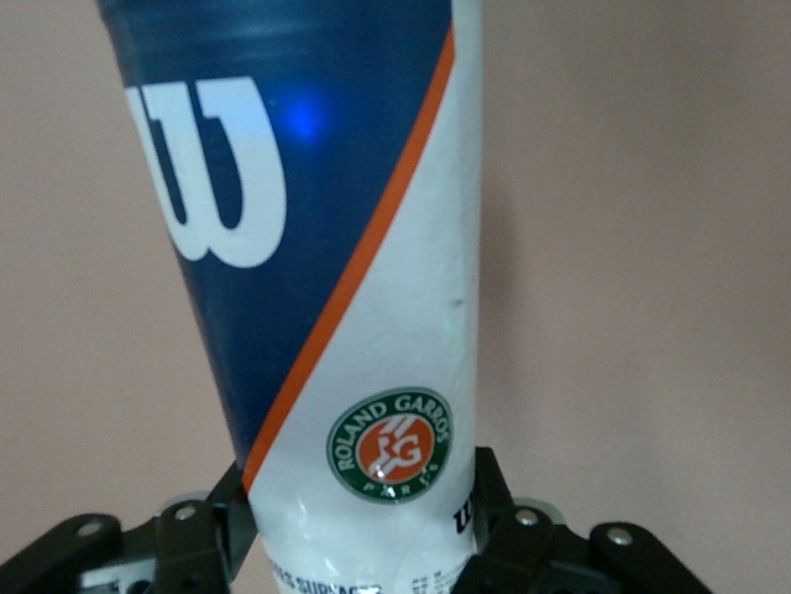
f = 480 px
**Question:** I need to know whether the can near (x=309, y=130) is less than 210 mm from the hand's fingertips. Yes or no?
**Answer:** yes

